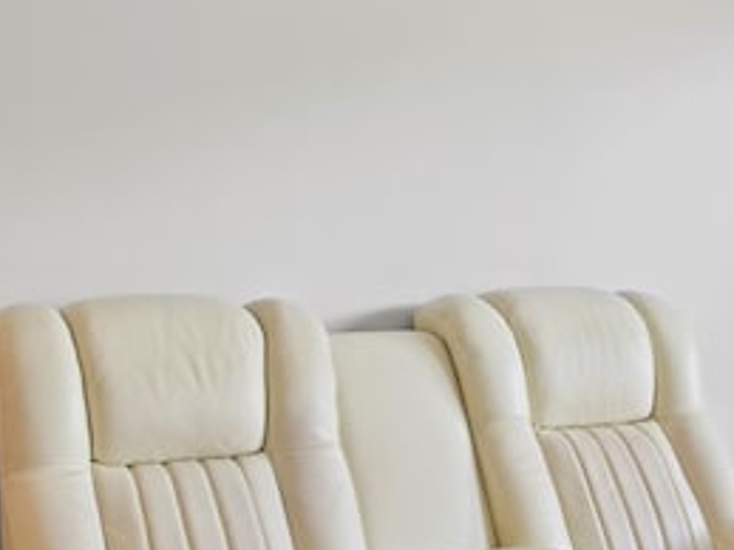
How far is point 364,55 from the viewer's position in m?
3.01

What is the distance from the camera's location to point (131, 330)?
2533 millimetres

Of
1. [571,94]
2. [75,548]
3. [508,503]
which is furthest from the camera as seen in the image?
[571,94]

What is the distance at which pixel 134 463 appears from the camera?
2.48 m

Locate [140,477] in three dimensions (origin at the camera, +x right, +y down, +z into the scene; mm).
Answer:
(-415, 370, 2465)

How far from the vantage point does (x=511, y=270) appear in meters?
3.24

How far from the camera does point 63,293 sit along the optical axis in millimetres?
2688

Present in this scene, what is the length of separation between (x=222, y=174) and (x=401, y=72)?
50 centimetres

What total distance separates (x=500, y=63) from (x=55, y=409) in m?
1.39

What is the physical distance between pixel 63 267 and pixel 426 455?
828 millimetres

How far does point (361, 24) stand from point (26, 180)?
84 centimetres

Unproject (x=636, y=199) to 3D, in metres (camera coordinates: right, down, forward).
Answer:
(0.68, -0.19, 3.41)

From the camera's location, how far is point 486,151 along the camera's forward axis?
3.18 meters

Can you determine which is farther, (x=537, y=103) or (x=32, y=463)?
(x=537, y=103)

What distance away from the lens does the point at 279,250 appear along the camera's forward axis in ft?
9.58

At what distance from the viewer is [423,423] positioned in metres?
2.80

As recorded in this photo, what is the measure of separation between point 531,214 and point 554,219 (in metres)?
0.07

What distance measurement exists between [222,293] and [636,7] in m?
1.32

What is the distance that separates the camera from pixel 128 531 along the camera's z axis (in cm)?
240

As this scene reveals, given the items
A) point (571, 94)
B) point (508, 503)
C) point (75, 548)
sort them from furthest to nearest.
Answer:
point (571, 94) > point (508, 503) > point (75, 548)

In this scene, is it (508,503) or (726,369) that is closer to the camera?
(508,503)

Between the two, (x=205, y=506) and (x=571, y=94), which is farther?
(x=571, y=94)

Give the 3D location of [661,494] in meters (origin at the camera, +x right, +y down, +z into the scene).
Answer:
(0.64, 0.48, 2.94)
